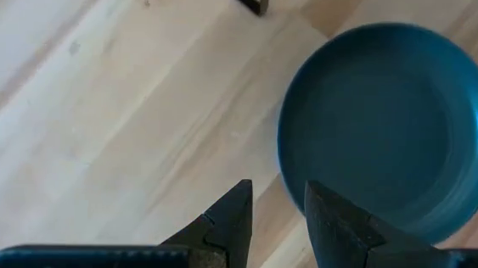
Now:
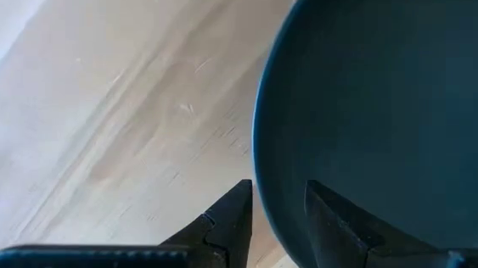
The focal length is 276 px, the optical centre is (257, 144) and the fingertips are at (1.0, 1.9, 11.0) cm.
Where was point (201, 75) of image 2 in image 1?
[243, 114]
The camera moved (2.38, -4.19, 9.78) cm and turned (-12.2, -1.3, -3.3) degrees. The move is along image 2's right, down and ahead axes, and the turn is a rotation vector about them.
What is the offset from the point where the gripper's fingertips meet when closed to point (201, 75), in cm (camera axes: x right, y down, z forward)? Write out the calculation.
Match in image 1: (243, 114)
Lens distortion: small
With the camera's turn undone = (243, 114) rotated by (12.2, 1.3, 3.3) degrees = (252, 52)
Disparity in x = 252 - 201 = 51 px
Pixels from centre = 252 - 257 = -5 px
Depth = (focal length × move right - pixels from centre × move ahead) / disparity = (276 × 2.38 - (-5) × 9.78) / 51 = (656.88 - (-48.9)) / 51 = 705.78 / 51 = 13.8 cm
Right of the camera = (x - centre x) × depth / focal length = (201 - 257) × 13.8 / 276 = -2.8 cm
Down from the camera = (y - centre y) × depth / focal length = (75 - 144) × 13.8 / 276 = -3.5 cm
From the fingertips = (right, down, depth) - fingertips = (-2.8, -3.5, 13.8) - (1.0, 1.9, 11.0) = (-3.8, -5.4, 2.8) cm
Would the fingertips close on that exact spot? no
